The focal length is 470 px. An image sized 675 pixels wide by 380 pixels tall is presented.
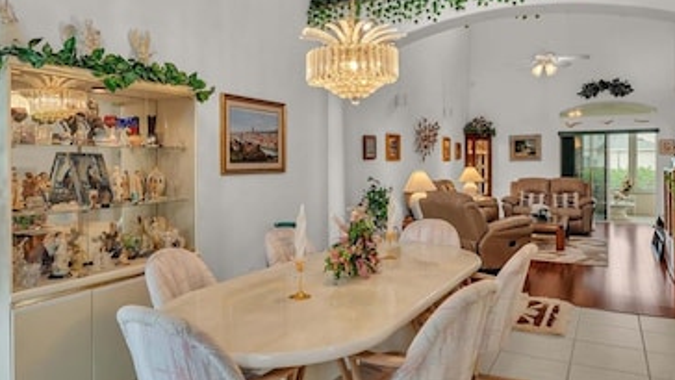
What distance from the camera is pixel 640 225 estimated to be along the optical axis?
10416 mm

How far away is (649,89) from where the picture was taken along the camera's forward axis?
9978mm

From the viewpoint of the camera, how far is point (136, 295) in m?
3.02

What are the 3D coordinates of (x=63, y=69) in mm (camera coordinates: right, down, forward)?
(-1482, -660, 2591)

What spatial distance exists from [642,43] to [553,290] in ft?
25.1

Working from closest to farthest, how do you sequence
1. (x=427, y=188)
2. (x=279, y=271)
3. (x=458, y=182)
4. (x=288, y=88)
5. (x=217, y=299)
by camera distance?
(x=217, y=299) → (x=279, y=271) → (x=288, y=88) → (x=427, y=188) → (x=458, y=182)

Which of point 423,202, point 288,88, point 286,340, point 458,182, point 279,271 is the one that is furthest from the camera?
point 458,182

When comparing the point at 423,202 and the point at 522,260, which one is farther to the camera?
the point at 423,202

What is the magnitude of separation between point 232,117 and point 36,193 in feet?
6.04

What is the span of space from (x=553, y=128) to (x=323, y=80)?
9.37m

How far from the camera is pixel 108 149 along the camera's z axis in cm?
316

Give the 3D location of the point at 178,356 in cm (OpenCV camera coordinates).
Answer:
(-50, 52, 155)

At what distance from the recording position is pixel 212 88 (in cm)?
373

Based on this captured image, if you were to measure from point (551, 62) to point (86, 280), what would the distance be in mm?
8117

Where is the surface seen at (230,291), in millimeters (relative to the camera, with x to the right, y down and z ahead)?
(-534, 507, 2441)

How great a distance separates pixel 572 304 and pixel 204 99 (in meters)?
3.89

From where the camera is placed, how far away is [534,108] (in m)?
11.1

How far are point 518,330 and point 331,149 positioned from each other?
275cm

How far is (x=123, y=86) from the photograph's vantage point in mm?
2829

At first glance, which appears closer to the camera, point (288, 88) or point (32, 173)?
point (32, 173)

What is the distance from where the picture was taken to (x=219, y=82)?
4.11 meters

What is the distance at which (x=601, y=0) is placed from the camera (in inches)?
152

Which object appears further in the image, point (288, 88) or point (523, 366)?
point (288, 88)
